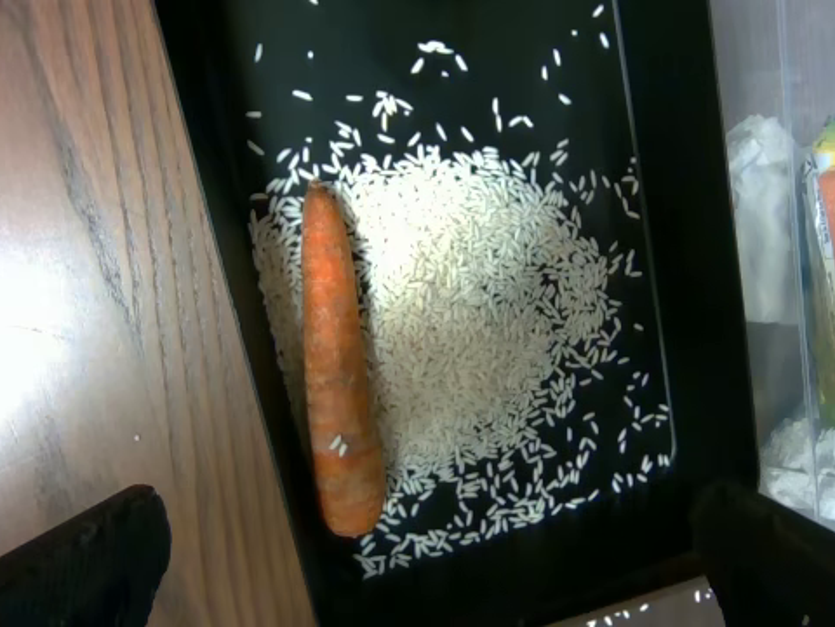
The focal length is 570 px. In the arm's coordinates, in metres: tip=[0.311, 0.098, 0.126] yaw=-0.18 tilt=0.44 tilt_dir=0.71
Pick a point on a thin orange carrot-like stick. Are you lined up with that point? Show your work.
Thin orange carrot-like stick: pixel (338, 368)
Spot straight below the gripper: (334, 371)
Gap right in the image ≈ 0.001 m
Gap up in the image ≈ 0.000 m
Image right, in the arm's axes = (cos(yaw), sin(yaw)) = (cos(-0.18), sin(-0.18)) = (0.984, -0.179)
Image up, in the arm's axes = (-sin(yaw), cos(yaw)) = (0.179, 0.984)
Move = gap right · image right + gap up · image up = 0.001 · (0.984, -0.179) + 0.000 · (0.179, 0.984) = (0.001, 0.000) m
Target = tip + move = (0.311, 0.098) + (0.001, 0.000) = (0.312, 0.098) m
Distance to move = √(0.001² + 0.000²) = 0.001 m
Lined up (within 0.02 m)? 0.001 < 0.02, so yes
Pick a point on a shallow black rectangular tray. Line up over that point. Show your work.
Shallow black rectangular tray: pixel (675, 314)
Spot straight below the gripper: (334, 371)
Gap right in the image ≈ 0.154 m
Gap up in the image ≈ 0.016 m
Image right, in the arm's axes = (cos(yaw), sin(yaw)) = (cos(-0.18), sin(-0.18)) = (0.984, -0.179)
Image up, in the arm's axes = (-sin(yaw), cos(yaw)) = (0.179, 0.984)
Move = gap right · image right + gap up · image up = 0.154 · (0.984, -0.179) + 0.016 · (0.179, 0.984) = (0.154, -0.012) m
Target = tip + move = (0.311, 0.098) + (0.154, -0.012) = (0.465, 0.086) m
Distance to move = √(0.154² + (-0.012)²) = 0.154 m
Lined up to begin with (within 0.02 m)? 0.154 ≥ 0.02, so no
